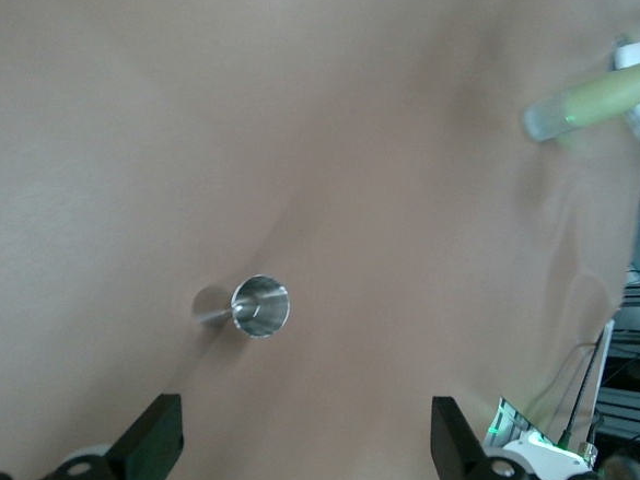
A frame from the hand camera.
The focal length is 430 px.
Camera distance of point column 18, row 54 in millimeters?
362 millimetres
Next: point column 277, row 172 or point column 468, row 317, which is closer to the camera?
point column 277, row 172
Depth to point column 164, row 208, please. (Unit: millimeters)
409 millimetres
Give me the range from the camera to point column 73, row 227. (Unit: millimeters)
367 millimetres
Which one is more in the foreground, point column 639, row 477 or point column 619, row 38?
point column 639, row 477
